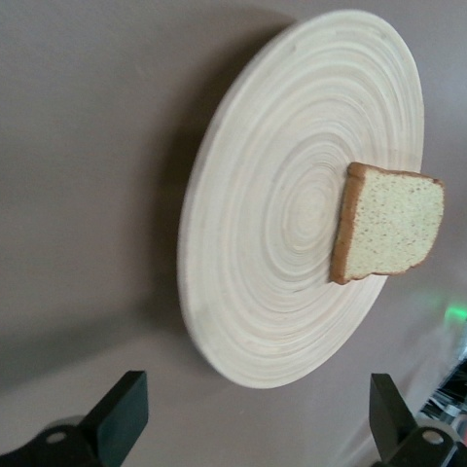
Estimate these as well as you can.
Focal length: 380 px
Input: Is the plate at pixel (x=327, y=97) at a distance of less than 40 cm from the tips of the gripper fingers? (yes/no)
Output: yes
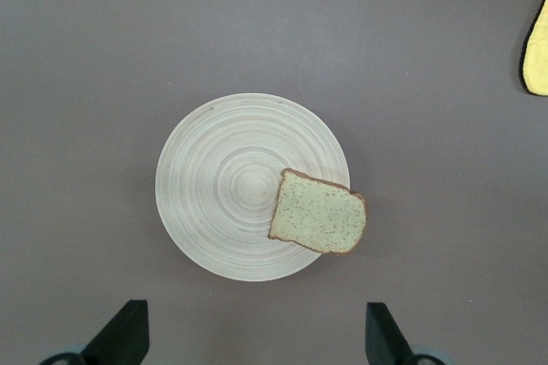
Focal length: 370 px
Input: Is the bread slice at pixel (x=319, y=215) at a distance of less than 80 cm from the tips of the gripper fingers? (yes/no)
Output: yes
